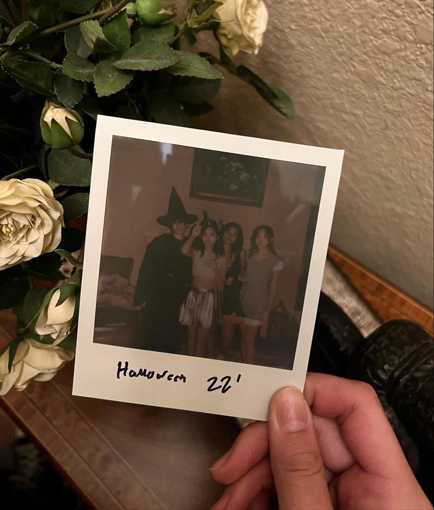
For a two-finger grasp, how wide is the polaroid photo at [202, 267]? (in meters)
0.091

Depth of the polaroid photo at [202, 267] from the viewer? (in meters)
0.243

